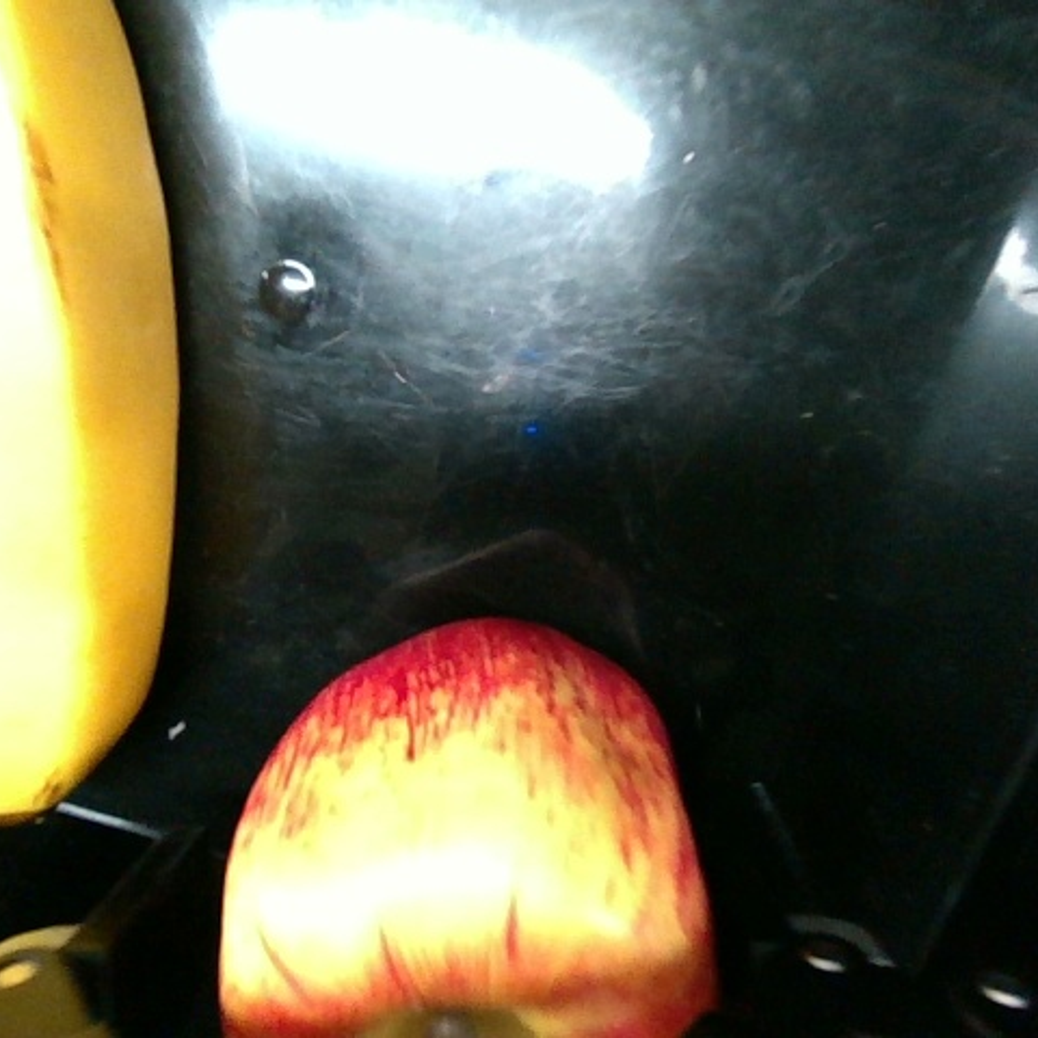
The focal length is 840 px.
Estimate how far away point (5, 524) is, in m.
0.11
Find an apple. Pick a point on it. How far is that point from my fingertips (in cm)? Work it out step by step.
Where the fingertips would meet: pixel (455, 845), depth ≈ 16.4 cm
Apple: pixel (459, 868), depth ≈ 9.5 cm
Forward = object depth - fingertip depth = 9.5 - 16.4 = -6.9 cm
Right of the fingertips ≈ 0.5 cm
Down from the fingertips ≈ -2.4 cm
Straight-line distance = √(forward² + right² + down²) = √((-6.9)² + 0.5² + (-2.4)²) = 7.3 cm
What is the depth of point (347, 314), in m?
0.14
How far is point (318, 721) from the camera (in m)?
0.12
